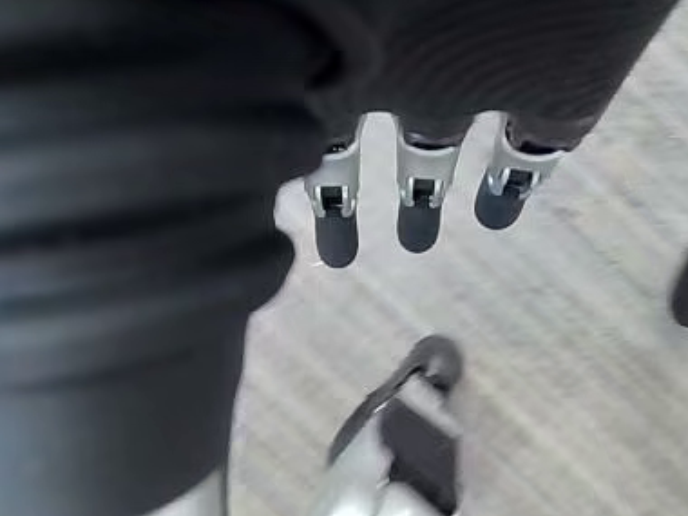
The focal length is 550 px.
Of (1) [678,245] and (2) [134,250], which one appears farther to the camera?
(1) [678,245]

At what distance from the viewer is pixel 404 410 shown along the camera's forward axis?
1.192ft

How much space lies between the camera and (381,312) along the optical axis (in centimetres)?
56.8

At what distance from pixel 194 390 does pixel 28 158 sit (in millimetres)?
28

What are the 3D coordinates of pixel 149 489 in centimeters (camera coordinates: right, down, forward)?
(-2.2, 2.6, 6.2)

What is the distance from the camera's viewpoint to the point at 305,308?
0.57m

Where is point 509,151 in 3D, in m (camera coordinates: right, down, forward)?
(0.042, -0.027, 0.138)

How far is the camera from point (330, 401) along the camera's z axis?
0.57 m

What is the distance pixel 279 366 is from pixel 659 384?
15.64 inches

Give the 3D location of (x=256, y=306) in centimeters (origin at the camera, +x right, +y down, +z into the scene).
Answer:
(-1.0, 0.6, 6.1)

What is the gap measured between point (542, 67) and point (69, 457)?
0.07 meters

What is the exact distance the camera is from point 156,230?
49 mm

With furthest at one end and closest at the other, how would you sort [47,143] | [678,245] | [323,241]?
[678,245] → [323,241] → [47,143]

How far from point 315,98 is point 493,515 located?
614 mm

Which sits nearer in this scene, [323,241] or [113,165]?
[113,165]

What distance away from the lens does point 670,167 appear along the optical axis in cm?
56.0

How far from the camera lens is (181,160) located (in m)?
0.05

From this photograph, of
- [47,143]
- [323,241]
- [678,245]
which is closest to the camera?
[47,143]

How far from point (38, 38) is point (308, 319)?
53.7 centimetres

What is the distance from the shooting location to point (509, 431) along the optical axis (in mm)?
568

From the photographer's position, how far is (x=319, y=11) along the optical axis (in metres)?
0.05

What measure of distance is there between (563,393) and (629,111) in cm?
29.7

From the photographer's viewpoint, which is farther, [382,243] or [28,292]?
[382,243]
